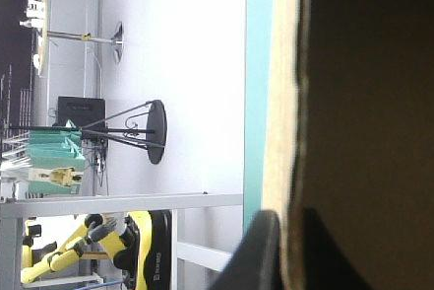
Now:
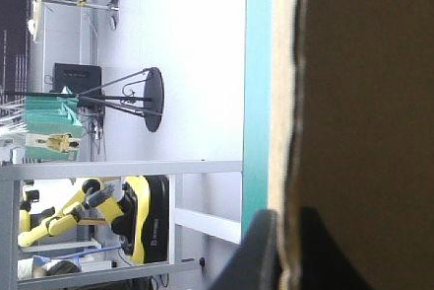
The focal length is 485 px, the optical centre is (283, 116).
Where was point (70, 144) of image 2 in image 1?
[73, 178]
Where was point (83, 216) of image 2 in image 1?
[85, 250]
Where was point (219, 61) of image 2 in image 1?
[221, 94]
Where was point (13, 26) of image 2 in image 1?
[18, 60]
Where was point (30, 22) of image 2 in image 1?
[35, 56]
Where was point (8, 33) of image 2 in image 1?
[13, 67]
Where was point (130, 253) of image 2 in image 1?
[132, 288]
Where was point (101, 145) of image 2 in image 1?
[104, 178]
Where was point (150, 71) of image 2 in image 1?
[152, 104]
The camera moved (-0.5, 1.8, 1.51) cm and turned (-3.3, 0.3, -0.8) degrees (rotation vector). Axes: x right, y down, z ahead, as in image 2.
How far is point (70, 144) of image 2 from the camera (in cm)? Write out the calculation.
In image 1: (73, 178)
Lens distortion: small
With the camera's turn undone = (73, 178) rotated by (3.3, -0.3, 0.8) degrees = (70, 147)
Parallax in y = 147 - 144 = 3 px, too small to triangulate
Depth by eye: about 289.9 cm
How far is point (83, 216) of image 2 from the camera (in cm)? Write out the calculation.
In image 1: (85, 250)
Lens distortion: small
With the camera's turn undone = (85, 250) rotated by (3.3, -0.3, 0.8) degrees = (83, 218)
Parallax in y = 218 - 216 = 2 px, too small to triangulate
Depth by eye: about 288.4 cm
